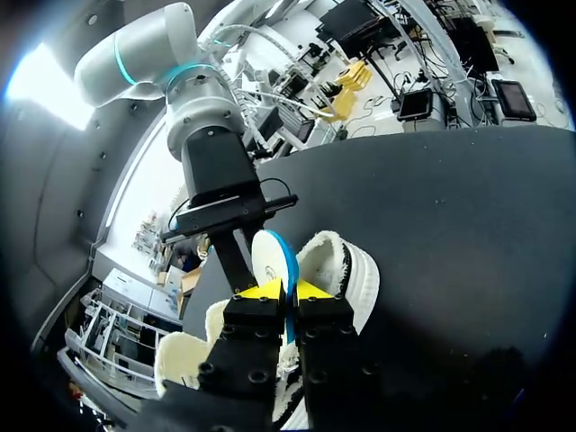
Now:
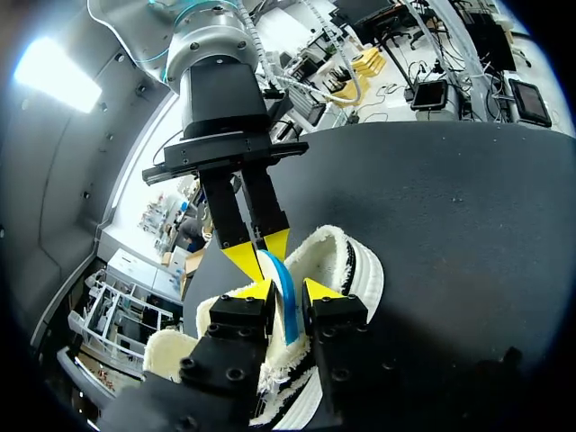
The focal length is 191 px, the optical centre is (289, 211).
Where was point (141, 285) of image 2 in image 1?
[137, 305]
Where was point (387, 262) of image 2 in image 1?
[381, 261]
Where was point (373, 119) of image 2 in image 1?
[361, 133]
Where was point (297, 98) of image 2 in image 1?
[286, 116]
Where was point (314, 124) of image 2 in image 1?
[304, 141]
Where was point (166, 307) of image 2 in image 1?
[163, 327]
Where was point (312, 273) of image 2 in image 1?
[312, 276]
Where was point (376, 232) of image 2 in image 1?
[368, 237]
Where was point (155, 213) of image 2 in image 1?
[149, 233]
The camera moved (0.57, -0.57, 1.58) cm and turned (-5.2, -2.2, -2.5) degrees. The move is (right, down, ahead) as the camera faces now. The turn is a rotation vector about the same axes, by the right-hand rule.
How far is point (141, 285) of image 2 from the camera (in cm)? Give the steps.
Match in image 1: (137, 305)
Lens distortion: too large to triangulate
Depth: about 279.8 cm
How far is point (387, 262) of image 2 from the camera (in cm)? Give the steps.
Match in image 1: (381, 261)
Lens distortion: too large to triangulate
Depth: about 14.1 cm
